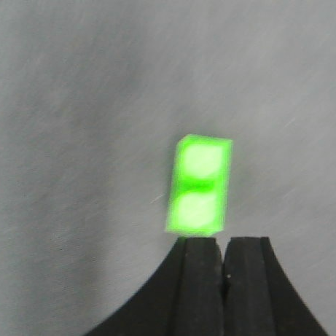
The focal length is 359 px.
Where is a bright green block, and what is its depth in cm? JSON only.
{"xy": [200, 186], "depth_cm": 25.3}
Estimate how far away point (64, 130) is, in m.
0.270
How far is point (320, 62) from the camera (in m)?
0.270
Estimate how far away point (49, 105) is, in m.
0.271
